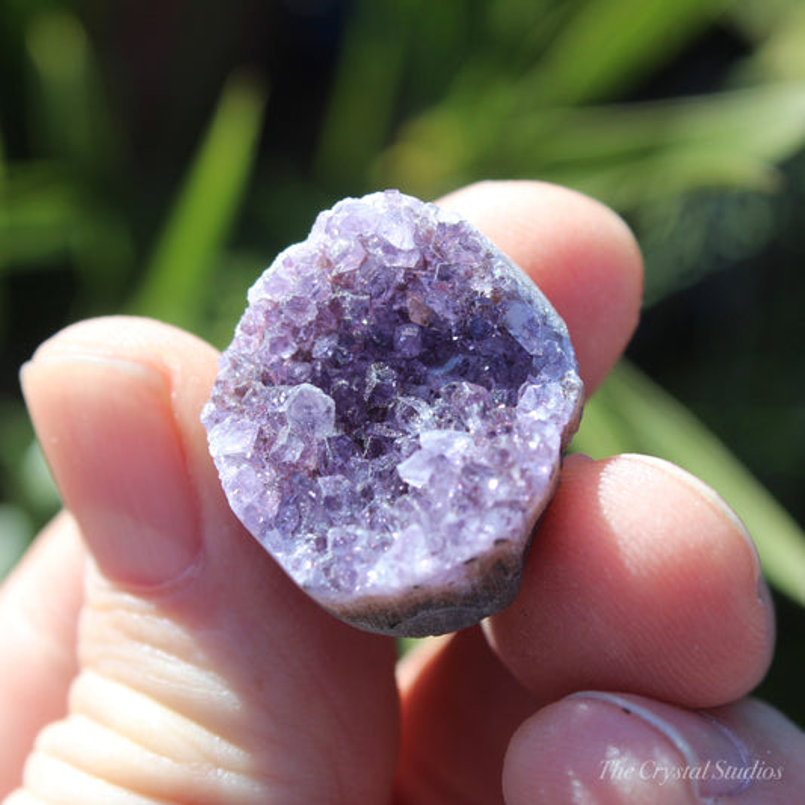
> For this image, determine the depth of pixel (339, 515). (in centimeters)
9.8 centimeters.
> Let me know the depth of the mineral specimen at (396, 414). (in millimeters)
100 millimeters.
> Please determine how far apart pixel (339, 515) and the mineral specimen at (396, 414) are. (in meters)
0.008 meters.
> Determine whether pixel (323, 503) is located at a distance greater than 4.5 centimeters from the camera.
Yes.
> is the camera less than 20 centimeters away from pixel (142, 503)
Yes.
